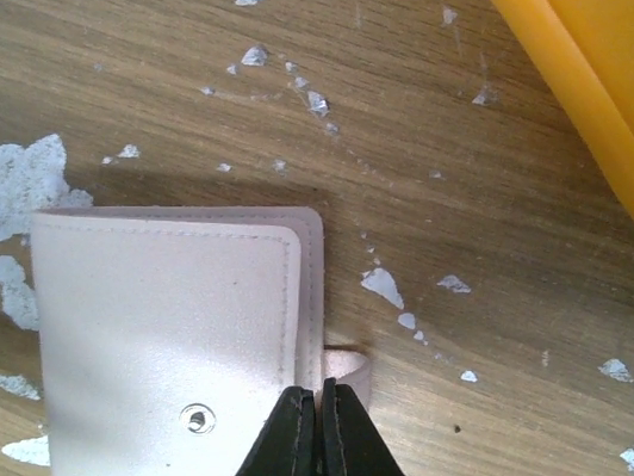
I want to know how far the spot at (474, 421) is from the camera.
0.130 m
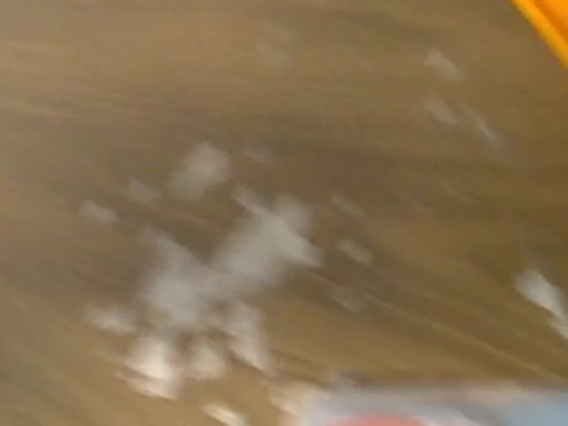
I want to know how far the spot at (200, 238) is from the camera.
0.328 m
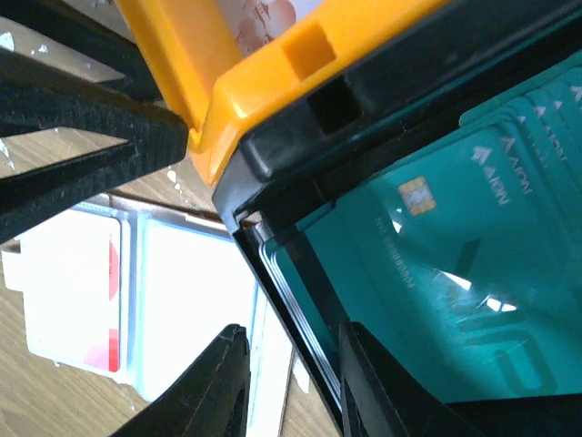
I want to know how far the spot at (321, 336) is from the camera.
0.102 m
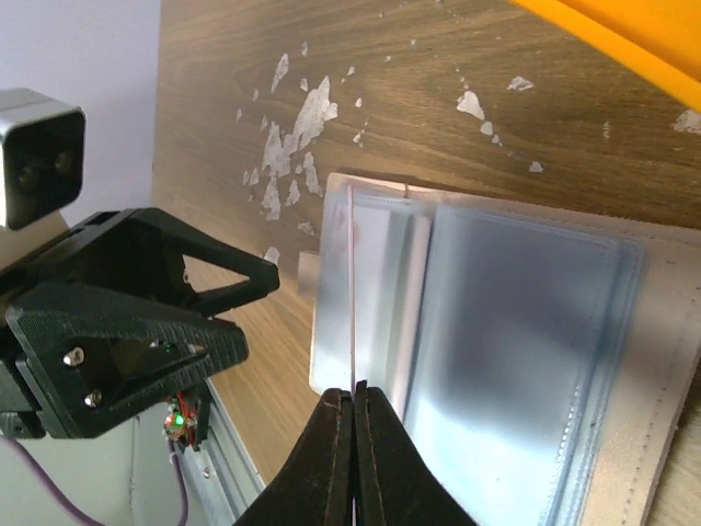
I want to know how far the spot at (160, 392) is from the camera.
0.173 m
